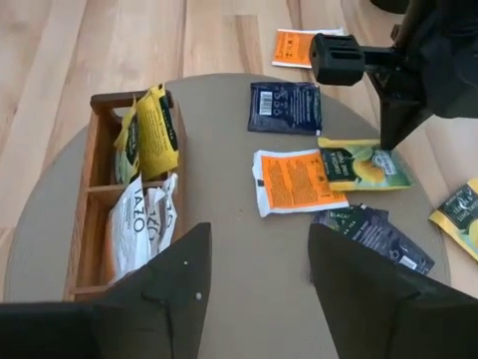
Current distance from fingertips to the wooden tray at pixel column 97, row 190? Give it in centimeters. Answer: about 18.4 centimeters
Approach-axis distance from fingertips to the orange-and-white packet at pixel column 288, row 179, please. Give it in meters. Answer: about 0.187 meters
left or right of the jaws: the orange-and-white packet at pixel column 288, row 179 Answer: right
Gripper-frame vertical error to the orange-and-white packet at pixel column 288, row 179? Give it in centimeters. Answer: 4.9 centimeters down
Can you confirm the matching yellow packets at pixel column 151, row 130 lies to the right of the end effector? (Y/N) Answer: N
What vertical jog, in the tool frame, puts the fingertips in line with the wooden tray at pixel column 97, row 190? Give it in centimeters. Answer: 3.9 centimeters down
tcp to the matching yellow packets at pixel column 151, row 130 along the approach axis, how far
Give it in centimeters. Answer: about 16.3 centimeters
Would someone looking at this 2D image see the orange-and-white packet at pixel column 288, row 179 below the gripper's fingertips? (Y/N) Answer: N
